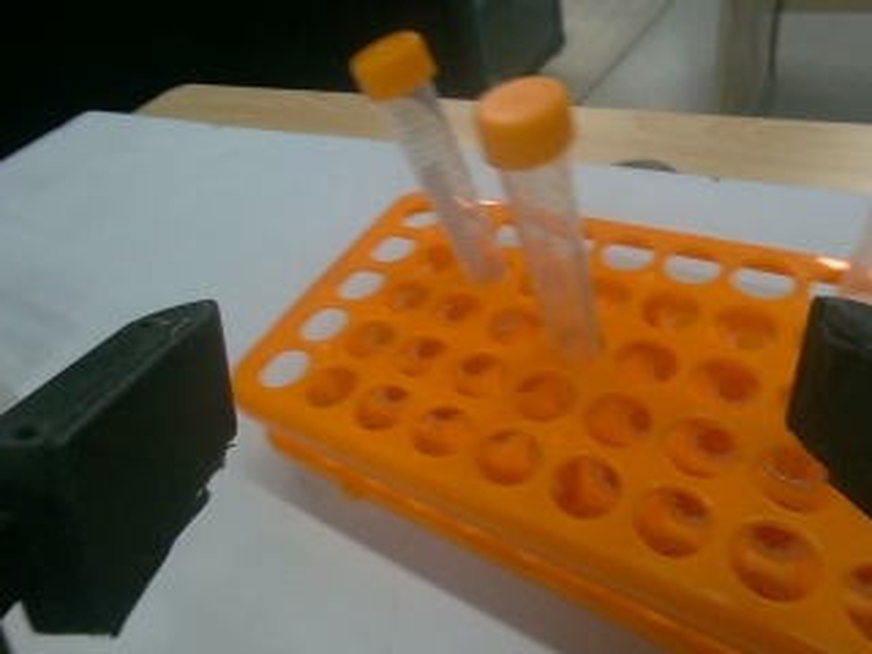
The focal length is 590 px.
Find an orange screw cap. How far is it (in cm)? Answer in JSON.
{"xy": [393, 66], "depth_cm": 16.3}
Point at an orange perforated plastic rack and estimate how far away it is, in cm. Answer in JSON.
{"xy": [614, 470], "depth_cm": 15.4}
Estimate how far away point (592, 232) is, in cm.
22.2
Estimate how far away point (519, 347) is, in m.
0.190
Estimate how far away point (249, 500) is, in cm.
22.9
